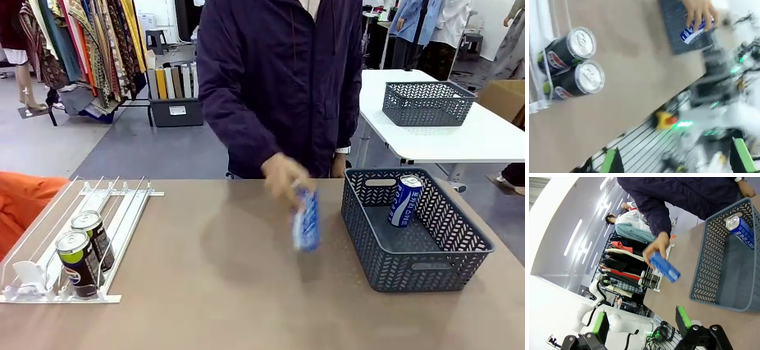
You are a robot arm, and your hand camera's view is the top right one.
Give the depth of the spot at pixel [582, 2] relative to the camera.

about 51.2cm

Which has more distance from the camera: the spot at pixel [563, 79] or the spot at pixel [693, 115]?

the spot at pixel [693, 115]

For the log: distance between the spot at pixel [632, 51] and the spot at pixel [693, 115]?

about 54.7cm

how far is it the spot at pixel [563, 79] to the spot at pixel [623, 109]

about 28.4cm

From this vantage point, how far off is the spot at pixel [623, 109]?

about 59.9cm

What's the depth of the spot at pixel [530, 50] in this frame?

about 38.1cm

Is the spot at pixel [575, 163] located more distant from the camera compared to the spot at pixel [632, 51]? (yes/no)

no

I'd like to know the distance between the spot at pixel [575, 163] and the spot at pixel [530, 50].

about 27.0cm

